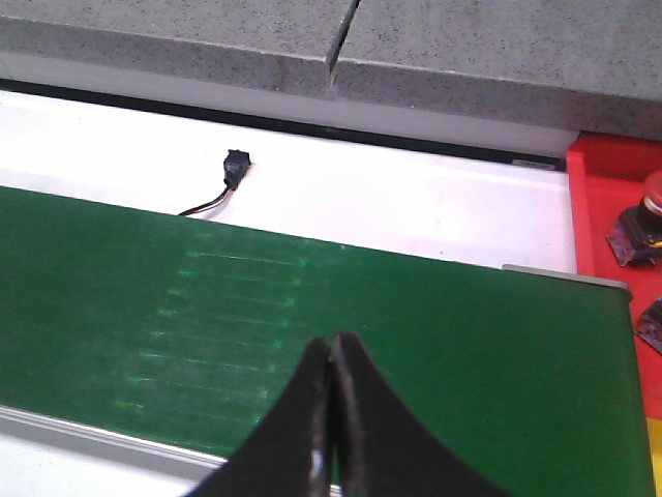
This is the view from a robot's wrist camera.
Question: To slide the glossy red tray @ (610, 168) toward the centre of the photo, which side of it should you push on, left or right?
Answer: right

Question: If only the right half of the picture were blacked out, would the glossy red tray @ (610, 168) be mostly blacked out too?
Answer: yes

